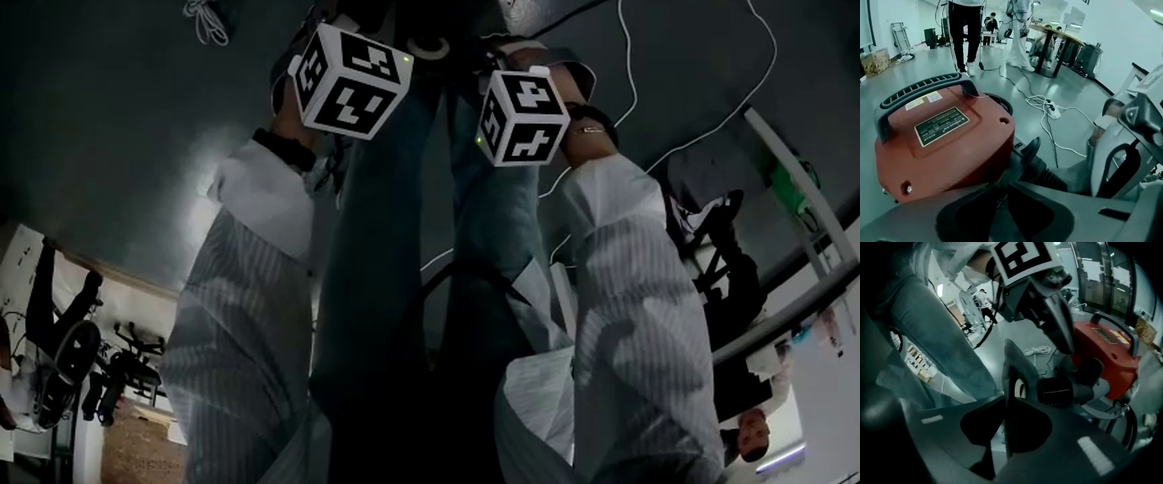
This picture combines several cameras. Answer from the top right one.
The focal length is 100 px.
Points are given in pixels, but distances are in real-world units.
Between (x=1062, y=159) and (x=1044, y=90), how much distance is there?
0.985 meters

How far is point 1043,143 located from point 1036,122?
0.210 metres

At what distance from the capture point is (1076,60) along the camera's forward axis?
3.160 metres

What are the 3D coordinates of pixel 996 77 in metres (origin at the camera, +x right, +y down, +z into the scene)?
(-0.196, -0.606, 1.379)

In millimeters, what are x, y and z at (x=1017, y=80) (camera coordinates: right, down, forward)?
(86, -562, 1417)

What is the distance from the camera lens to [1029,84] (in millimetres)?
1398

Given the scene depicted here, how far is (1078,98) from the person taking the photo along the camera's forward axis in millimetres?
1495

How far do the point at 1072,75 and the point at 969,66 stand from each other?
2656 mm

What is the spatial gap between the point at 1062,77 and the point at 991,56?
1.692 meters

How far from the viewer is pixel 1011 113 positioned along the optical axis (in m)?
0.779

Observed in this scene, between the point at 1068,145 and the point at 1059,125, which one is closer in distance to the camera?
the point at 1068,145

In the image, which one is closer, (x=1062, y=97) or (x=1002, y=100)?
(x=1002, y=100)

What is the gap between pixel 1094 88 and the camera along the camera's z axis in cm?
237.6

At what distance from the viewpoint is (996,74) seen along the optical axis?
1.444 meters

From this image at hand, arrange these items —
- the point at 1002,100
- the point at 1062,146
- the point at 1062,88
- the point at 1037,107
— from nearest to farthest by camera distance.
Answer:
the point at 1062,146, the point at 1002,100, the point at 1037,107, the point at 1062,88

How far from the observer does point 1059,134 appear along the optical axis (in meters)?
0.816

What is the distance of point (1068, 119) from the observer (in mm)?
993

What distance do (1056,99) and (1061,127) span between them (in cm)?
50.3

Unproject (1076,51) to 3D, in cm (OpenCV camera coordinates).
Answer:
(237.3, -255.4, 319.4)

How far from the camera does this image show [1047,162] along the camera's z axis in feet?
2.006

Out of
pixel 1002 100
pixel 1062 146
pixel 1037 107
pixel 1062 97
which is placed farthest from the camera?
pixel 1062 97

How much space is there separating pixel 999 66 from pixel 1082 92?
1582 mm

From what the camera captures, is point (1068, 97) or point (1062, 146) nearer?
point (1062, 146)
